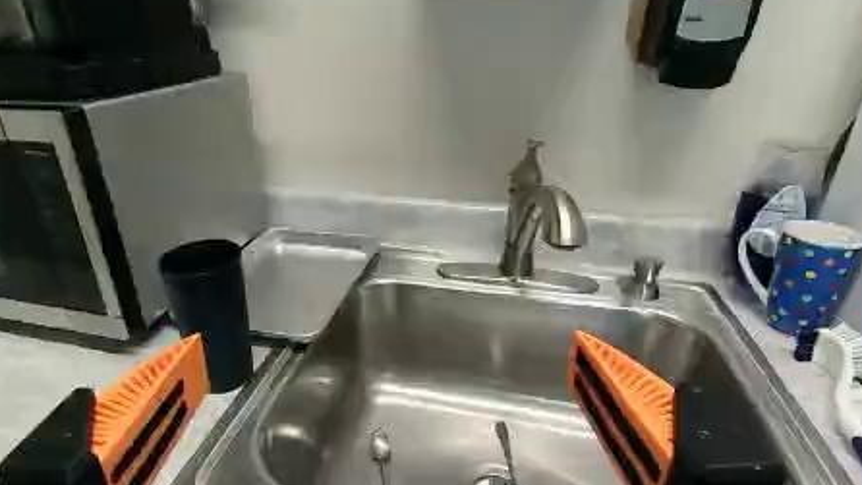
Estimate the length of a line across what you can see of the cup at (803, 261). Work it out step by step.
Real span ≈ 14.9 cm
Opposite edges: (772, 324), (823, 222)
Apparent span = √((823 − 772)² + (324 − 222)²) = 114 px
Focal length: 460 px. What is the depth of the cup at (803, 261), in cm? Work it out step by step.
Depth = focal length × real span / apparent span = 460 × 14.9 / 114 = 60.1 cm
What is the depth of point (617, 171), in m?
0.76
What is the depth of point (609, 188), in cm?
77.8
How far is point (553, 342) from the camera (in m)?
0.73
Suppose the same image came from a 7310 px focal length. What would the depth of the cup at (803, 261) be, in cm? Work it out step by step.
Depth = focal length × real span / apparent span = 7310 × 14.9 / 114 = 955.4 cm
